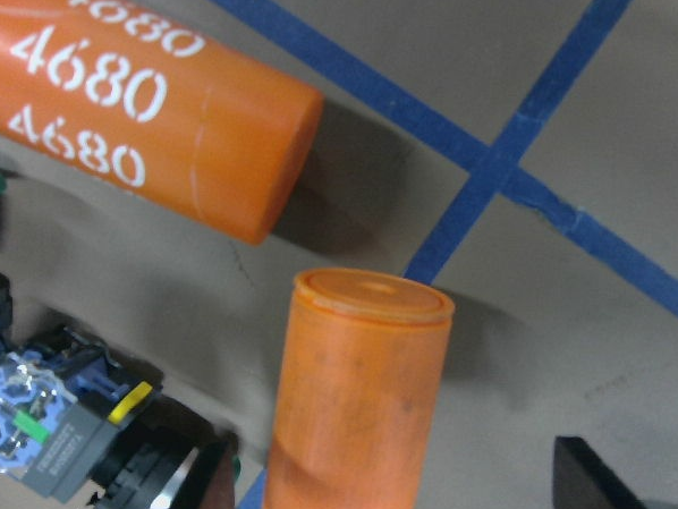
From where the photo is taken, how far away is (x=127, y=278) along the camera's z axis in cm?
17.4

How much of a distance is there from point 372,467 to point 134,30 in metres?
0.122

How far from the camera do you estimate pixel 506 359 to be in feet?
0.575

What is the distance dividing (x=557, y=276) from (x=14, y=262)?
0.582 feet

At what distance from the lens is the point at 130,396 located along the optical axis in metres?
0.161

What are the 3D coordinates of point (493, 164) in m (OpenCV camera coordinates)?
(0.049, -0.028, 0.165)

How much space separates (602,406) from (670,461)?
1.31 inches

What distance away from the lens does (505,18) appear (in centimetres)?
15.8

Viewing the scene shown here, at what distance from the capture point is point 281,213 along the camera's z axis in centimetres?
16.9

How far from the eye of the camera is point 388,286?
0.156 metres

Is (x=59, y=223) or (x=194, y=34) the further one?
(x=59, y=223)

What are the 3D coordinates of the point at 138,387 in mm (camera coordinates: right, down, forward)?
(-63, 42, 166)

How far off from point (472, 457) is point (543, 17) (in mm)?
145

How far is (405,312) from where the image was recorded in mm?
132

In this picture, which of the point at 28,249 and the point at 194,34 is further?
the point at 28,249

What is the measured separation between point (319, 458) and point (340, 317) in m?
0.039

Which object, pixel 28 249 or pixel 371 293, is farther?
pixel 28 249

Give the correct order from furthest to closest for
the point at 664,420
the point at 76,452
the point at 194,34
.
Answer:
the point at 664,420 → the point at 76,452 → the point at 194,34

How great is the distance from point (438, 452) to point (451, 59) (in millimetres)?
130

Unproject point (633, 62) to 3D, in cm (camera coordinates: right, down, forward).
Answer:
(8.9, -5.8, 15.9)

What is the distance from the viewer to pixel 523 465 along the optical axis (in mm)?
181

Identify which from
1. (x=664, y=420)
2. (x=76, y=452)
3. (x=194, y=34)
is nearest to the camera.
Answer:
(x=194, y=34)

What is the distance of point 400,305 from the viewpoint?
0.451 feet
